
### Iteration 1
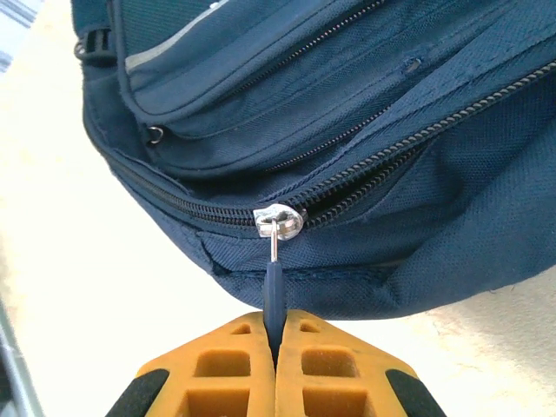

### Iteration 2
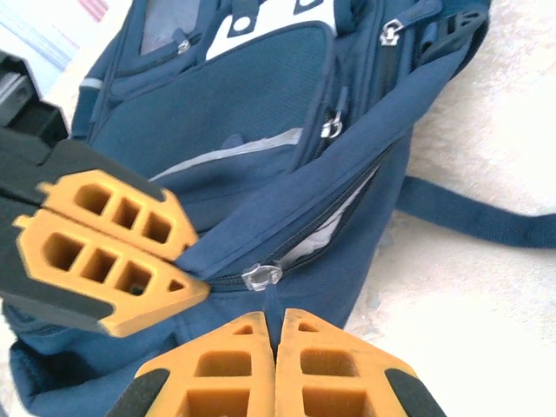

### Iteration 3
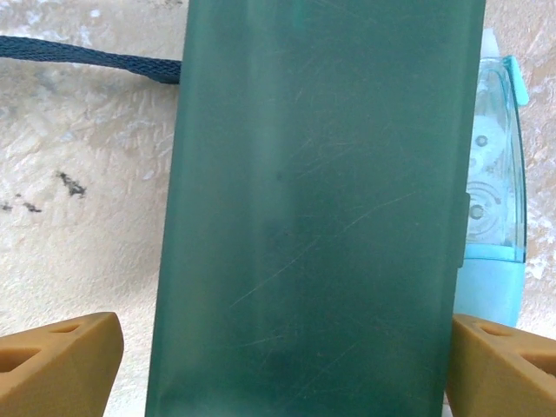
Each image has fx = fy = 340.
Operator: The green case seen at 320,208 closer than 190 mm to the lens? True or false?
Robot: true
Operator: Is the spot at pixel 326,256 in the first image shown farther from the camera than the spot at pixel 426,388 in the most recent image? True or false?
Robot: true
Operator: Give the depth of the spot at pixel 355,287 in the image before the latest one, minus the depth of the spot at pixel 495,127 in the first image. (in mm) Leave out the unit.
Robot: 63
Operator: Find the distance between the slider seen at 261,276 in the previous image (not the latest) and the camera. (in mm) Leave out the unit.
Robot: 120
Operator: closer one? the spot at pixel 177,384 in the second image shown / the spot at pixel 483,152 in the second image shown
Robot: spot at pixel 177,384 in the second image shown
